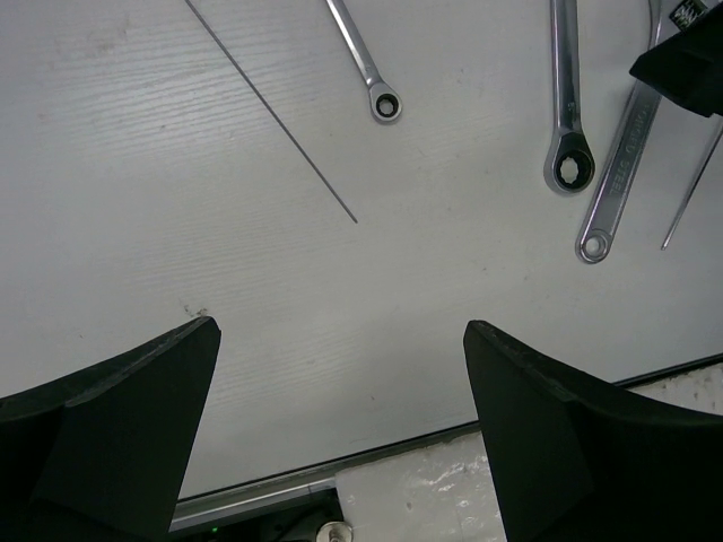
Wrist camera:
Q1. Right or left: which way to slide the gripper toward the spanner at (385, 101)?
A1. right

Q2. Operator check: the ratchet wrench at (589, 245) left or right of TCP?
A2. right

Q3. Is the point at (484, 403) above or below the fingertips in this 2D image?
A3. below

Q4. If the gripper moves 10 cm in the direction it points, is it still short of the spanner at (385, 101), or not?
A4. yes

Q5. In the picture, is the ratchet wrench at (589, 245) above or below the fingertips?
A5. above

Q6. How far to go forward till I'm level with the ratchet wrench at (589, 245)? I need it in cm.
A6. 15.8 cm

